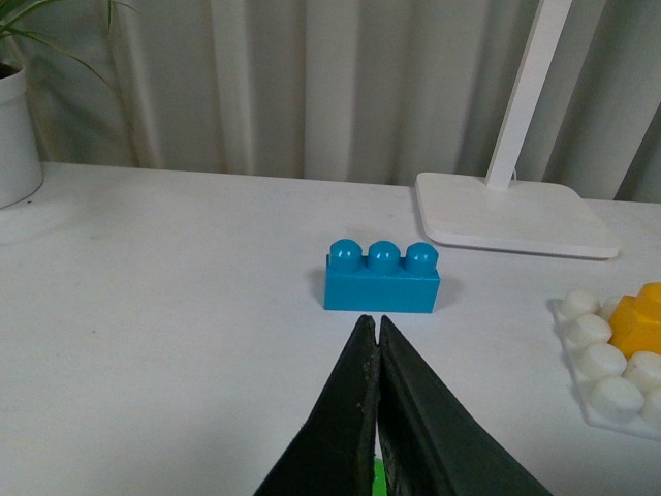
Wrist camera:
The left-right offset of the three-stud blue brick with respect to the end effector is 0.034 metres to the right.
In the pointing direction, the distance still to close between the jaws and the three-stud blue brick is 0.207 metres.
